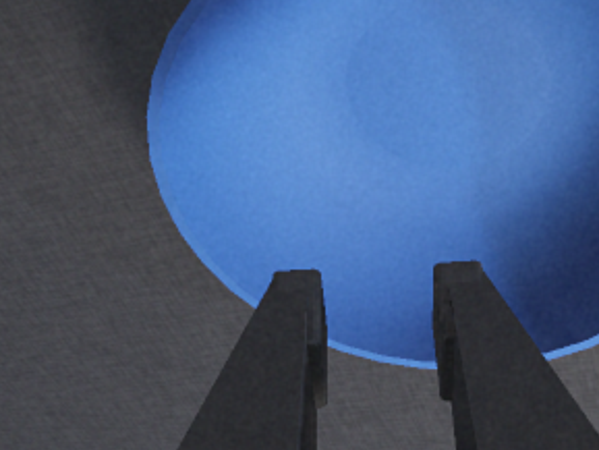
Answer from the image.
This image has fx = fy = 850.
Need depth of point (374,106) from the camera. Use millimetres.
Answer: Somewhere near 236 mm.
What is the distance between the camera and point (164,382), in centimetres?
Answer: Close to 35.0 cm.
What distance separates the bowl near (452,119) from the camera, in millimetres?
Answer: The camera is 234 mm from the bowl near (452,119).
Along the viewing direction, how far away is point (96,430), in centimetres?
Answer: Approximately 38.2 cm.
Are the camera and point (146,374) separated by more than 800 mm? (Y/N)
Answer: N
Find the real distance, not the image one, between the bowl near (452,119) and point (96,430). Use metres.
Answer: About 0.229 m, straight-line.
